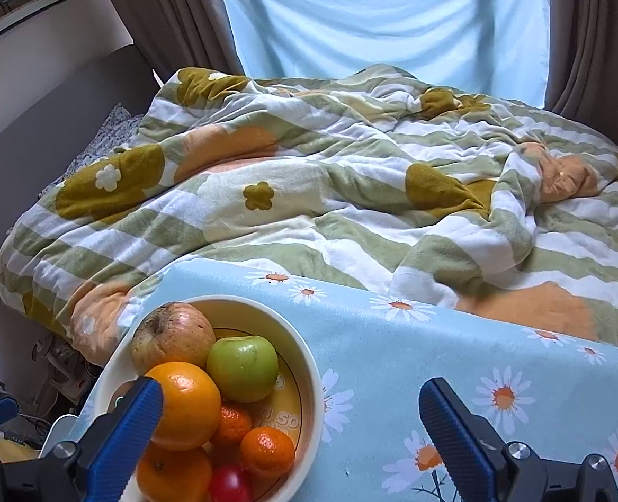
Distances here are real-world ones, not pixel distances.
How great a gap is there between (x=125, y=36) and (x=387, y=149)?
4.548ft

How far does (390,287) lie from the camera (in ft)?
1.44

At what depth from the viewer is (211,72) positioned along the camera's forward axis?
0.92m

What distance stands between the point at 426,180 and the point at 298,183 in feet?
0.83

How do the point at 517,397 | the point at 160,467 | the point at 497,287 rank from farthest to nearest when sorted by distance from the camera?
the point at 497,287 → the point at 517,397 → the point at 160,467

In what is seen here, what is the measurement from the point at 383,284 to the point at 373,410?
0.27m

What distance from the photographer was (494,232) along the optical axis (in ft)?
1.44

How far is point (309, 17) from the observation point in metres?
1.11

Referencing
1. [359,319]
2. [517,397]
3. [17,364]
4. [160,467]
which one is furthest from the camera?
[17,364]

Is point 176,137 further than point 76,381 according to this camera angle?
No

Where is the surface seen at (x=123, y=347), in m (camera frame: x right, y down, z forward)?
(-0.168, 0.084, 0.252)

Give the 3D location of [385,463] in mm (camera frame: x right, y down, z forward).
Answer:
(57, 147, 189)

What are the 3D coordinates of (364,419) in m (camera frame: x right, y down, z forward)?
(0.042, 0.122, 0.215)

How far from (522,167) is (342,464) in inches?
25.30

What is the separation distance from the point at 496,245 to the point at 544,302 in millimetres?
118

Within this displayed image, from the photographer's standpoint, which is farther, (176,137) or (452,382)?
(176,137)

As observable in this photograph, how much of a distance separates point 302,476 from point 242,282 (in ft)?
0.67

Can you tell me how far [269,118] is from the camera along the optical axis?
0.75 metres

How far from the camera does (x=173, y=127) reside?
88.2 centimetres

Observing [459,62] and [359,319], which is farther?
[459,62]

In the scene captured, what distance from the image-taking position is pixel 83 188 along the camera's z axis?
2.317ft

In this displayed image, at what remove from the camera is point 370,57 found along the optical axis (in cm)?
116.7

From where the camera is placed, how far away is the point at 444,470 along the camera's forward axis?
0.18 m
